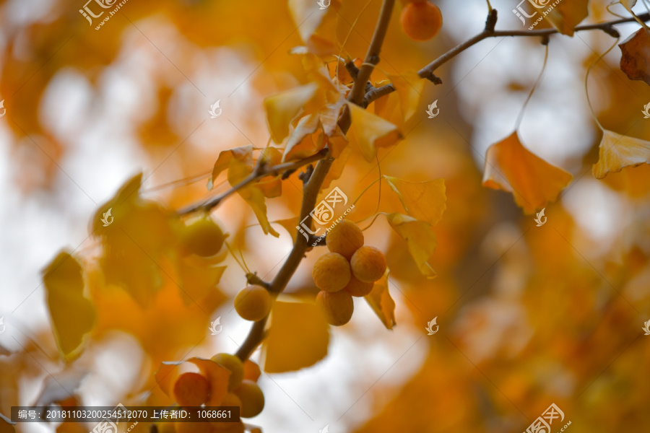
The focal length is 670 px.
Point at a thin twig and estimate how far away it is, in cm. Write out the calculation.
Pixel: (252, 178)
Opposite edges: (178, 213), (327, 149)
Size in the image = √((327 - 178)² + (213 - 149)²) = 162 px
Real size ≈ 8.8 cm
Distance = focal length · real size / size in the image = 670 · 8.8 / 162 = 36.4 cm
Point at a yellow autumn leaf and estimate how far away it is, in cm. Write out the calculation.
Pixel: (133, 241)
Opposite edges: (128, 180), (141, 304)
Size in the image = √((141 - 128)² + (304 - 180)²) = 125 px
Real size ≈ 7.4 cm
Distance = focal length · real size / size in the image = 670 · 7.4 / 125 = 39.7 cm
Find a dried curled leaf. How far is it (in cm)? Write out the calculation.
Pixel: (66, 302)
Opposite edges: (61, 252), (73, 356)
Size in the image = √((73 - 61)² + (356 - 252)²) = 105 px
Real size ≈ 6.3 cm
Distance = focal length · real size / size in the image = 670 · 6.3 / 105 = 40.2 cm
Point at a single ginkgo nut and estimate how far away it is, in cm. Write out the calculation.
Pixel: (202, 237)
Opposite edges: (181, 229), (222, 244)
Size in the image = √((222 - 181)² + (244 - 229)²) = 44 px
Real size ≈ 2.5 cm
Distance = focal length · real size / size in the image = 670 · 2.5 / 44 = 38.1 cm
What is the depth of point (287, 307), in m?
0.47
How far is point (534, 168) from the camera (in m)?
0.45
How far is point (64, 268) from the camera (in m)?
0.41
